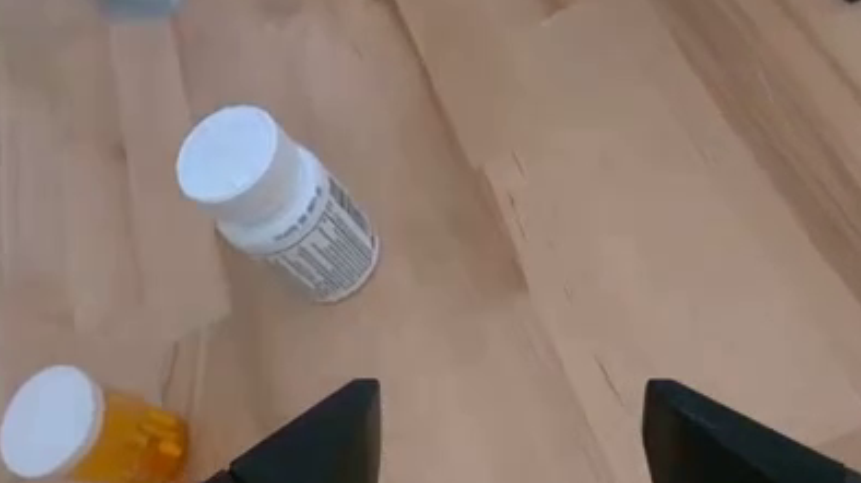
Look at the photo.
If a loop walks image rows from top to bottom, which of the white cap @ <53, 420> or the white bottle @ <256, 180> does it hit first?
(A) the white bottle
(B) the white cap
A
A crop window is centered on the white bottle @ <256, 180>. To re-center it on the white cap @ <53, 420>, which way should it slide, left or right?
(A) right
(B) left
B
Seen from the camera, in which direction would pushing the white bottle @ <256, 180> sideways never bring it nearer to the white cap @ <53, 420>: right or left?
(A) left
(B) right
B
